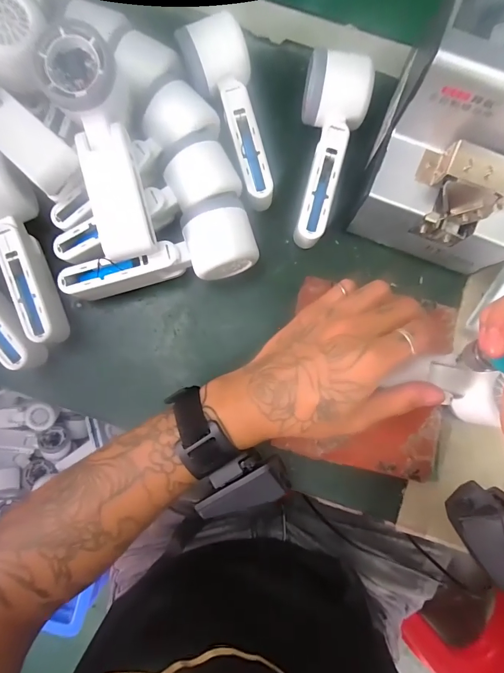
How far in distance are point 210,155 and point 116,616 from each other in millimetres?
407

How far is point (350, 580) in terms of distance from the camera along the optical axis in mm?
422

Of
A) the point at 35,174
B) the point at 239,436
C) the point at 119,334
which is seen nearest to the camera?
the point at 239,436

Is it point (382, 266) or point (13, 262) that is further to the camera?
point (382, 266)

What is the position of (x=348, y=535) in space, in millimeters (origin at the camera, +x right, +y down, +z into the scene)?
(119, 247, 476)

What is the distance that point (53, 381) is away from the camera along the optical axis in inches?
13.06

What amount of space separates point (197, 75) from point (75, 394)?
0.297m

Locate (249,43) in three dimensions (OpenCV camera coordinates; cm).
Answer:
(-0.2, -28.0, 36.6)

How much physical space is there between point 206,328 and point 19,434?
23.55 inches

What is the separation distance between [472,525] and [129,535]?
0.751ft

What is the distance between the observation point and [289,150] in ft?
1.167

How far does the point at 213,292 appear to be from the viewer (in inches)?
14.05

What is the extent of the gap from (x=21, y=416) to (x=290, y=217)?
667 millimetres

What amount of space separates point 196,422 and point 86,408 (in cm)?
13.4

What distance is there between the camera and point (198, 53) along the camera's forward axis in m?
0.322

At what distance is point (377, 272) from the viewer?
358 mm

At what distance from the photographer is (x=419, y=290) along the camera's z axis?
0.357 meters

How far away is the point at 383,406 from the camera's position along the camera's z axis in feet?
0.881

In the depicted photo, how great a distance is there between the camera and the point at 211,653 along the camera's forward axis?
256mm

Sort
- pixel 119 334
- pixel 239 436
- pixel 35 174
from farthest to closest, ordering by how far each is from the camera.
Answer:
pixel 119 334
pixel 35 174
pixel 239 436

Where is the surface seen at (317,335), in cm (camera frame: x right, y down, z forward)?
(4.5, -0.1, 26.6)

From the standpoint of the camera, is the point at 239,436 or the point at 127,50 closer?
the point at 239,436

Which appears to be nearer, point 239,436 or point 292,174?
point 239,436
